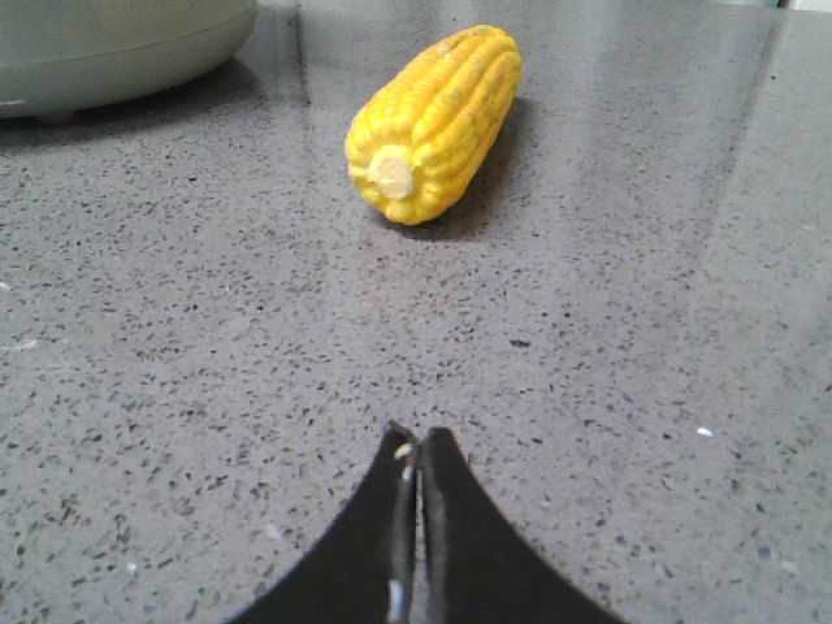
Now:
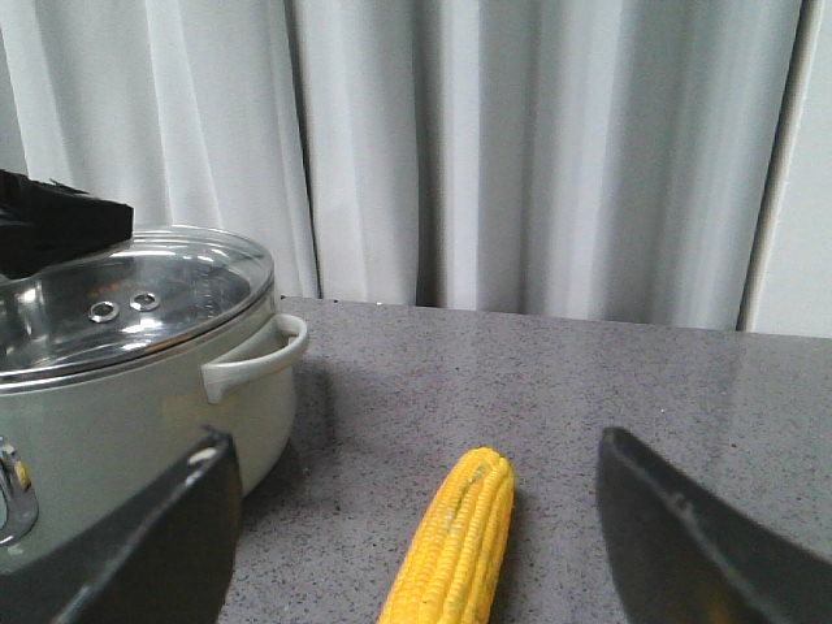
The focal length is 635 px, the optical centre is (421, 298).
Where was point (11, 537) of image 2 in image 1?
out of view
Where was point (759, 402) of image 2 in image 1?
[803, 52]
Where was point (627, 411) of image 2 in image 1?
[651, 52]
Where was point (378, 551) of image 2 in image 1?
hidden
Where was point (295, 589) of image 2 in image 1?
[255, 151]
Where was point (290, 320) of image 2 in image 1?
out of view
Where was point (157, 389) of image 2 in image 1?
out of view
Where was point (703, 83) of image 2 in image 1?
out of view
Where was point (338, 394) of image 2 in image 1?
[312, 30]
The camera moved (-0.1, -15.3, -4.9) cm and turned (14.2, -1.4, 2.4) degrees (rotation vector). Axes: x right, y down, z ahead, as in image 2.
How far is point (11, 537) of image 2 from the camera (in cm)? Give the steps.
Same point in image 1: out of view, so can't triangulate
Depth ≈ 32.8 cm
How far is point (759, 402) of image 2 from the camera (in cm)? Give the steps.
Same point in image 1: (803, 52)
Lens distortion: small
Without the rotation = (803, 52) rotated by (-14.2, 1.4, -2.4) degrees = (792, 203)
Parallax in y = 203 - 402 = -199 px
Pixels from centre = 203 - 298 = -95 px
Depth = (focal length * move down - pixels from centre * move ahead) / parallax = (635 * (-15.3) - (-95) * (-4.9)) / (-199) = (-9715.5 - 465.5) / (-199) = -10181 / (-199) = 51.2 cm
